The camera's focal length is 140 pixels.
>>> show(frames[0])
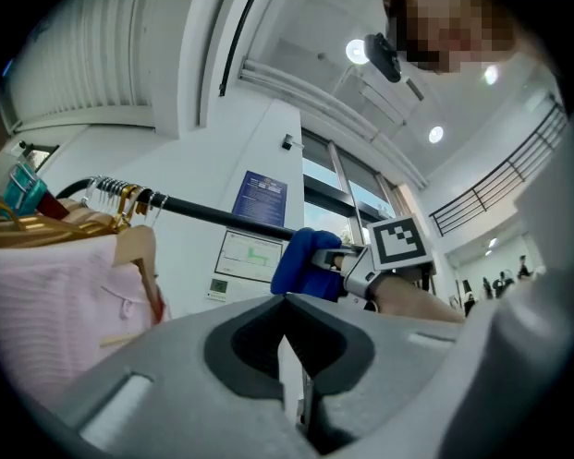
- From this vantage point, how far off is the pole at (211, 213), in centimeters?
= 21.3
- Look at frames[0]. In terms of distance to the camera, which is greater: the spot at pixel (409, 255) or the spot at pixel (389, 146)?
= spot at pixel (389, 146)
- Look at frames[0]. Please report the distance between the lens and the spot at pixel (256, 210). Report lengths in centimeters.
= 75.4
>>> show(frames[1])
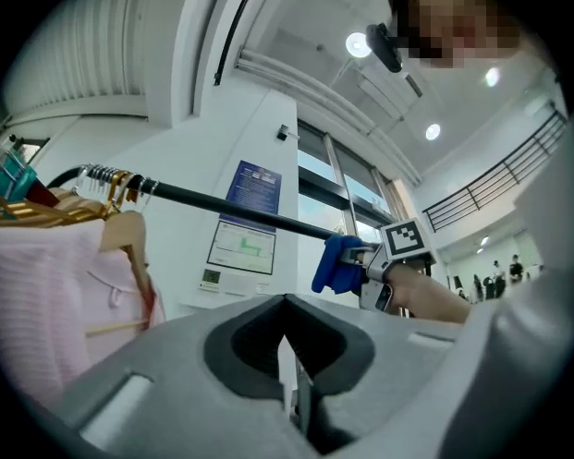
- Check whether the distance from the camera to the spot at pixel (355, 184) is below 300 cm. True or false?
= true
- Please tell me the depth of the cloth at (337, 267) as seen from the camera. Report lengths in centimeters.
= 28.2
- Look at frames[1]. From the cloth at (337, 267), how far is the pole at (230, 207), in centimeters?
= 23.9
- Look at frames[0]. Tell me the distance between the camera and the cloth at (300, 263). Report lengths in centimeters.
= 20.6
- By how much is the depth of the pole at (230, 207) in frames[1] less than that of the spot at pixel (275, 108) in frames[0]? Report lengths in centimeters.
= 145.9
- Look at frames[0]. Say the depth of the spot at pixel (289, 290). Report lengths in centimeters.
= 20.1
